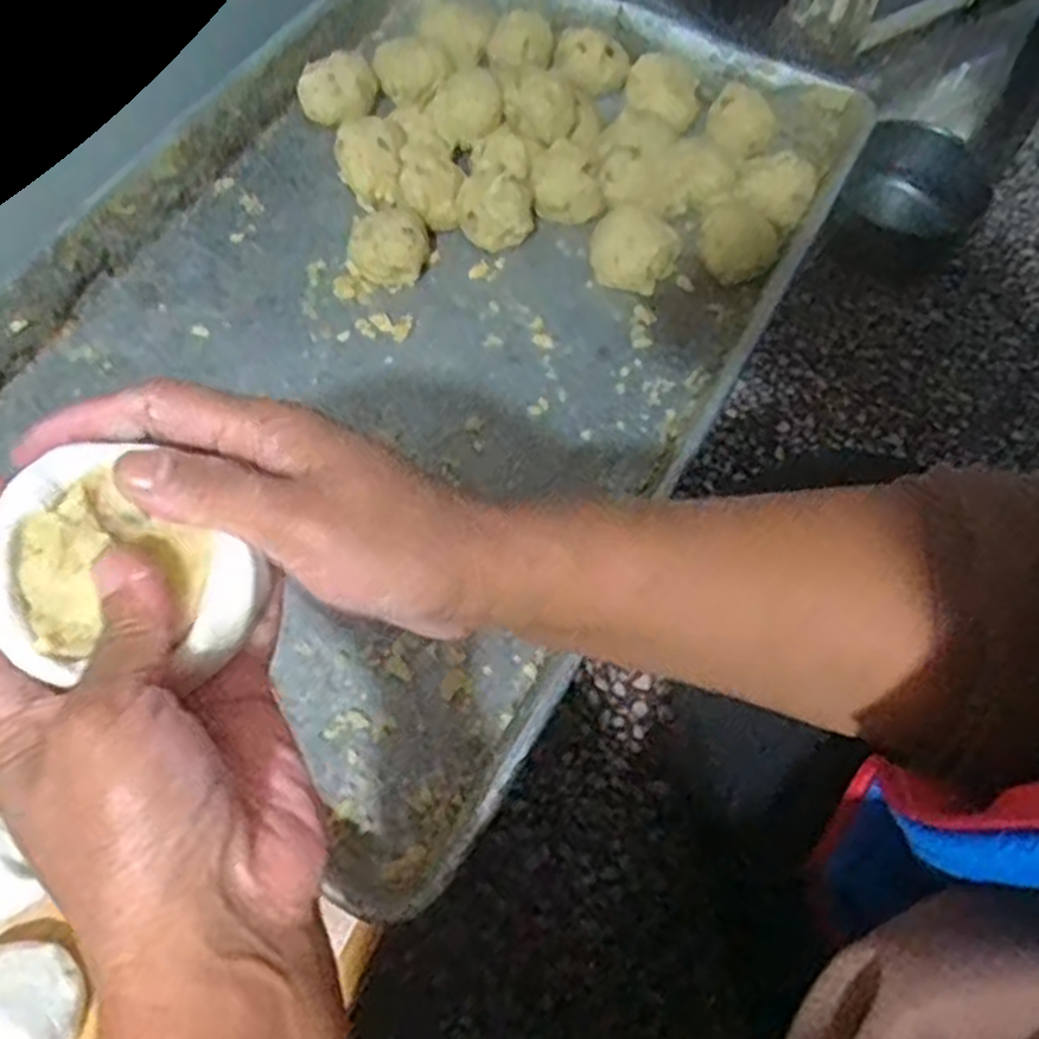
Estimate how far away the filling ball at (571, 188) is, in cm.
60.8
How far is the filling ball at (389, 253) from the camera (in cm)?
58.7
